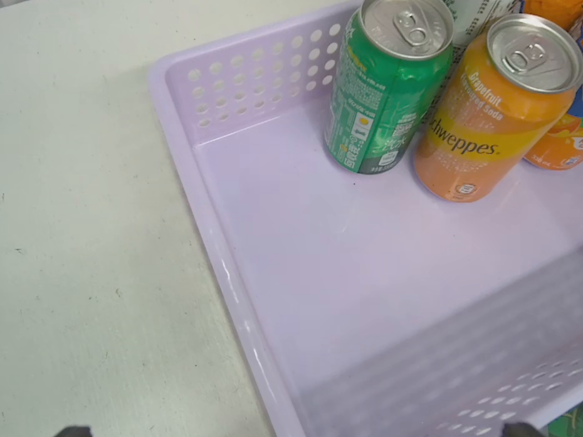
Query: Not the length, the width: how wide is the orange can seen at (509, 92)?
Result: 2.4 inches
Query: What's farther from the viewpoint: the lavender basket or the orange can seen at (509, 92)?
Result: The lavender basket
